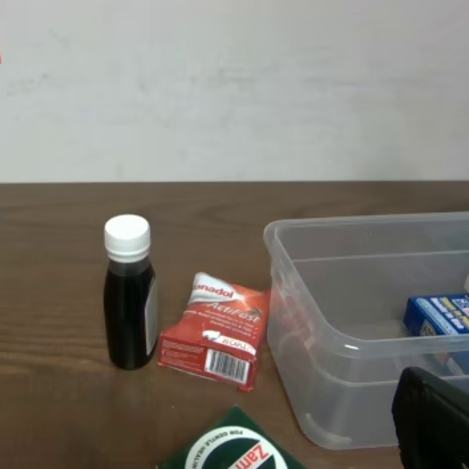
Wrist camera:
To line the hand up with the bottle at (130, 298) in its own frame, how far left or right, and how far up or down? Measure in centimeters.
In the tool frame, pointing the fingers straight at the bottle at (130, 298) calls for a shift of 3.2 centimeters to the left and 9.0 centimeters down.
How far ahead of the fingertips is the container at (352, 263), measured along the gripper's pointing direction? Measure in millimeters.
Around 203 millimeters to go.
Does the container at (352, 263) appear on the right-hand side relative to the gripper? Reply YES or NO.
YES.
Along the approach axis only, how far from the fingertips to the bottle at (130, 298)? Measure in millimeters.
The bottle at (130, 298) is 171 millimeters ahead.
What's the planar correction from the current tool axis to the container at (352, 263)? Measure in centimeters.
The gripper should go 12.6 centimeters to the right and 8.1 centimeters down.
